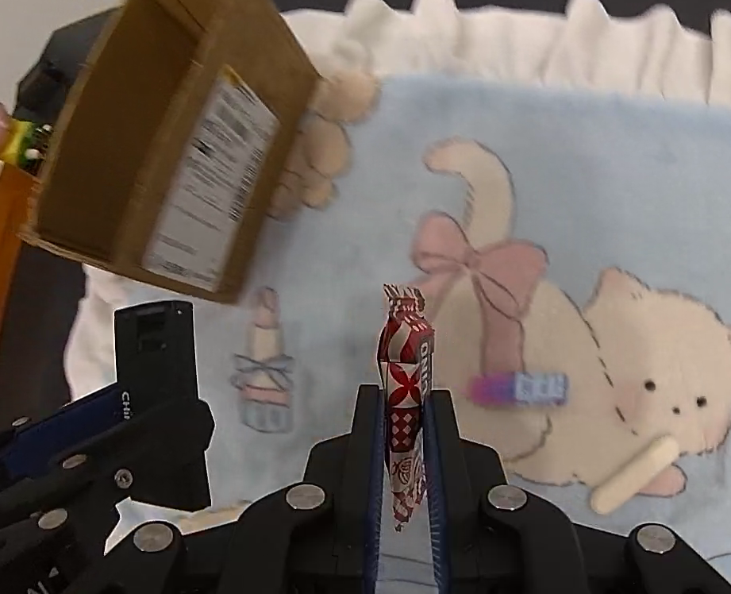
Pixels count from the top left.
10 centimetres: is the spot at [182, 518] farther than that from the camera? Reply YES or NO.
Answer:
YES
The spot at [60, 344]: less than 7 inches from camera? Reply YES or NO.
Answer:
NO
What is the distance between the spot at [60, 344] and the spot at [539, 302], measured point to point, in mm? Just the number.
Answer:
431
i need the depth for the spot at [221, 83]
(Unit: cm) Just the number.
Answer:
25.4
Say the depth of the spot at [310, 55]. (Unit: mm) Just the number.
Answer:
372
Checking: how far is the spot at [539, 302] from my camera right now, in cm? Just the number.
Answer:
28.4
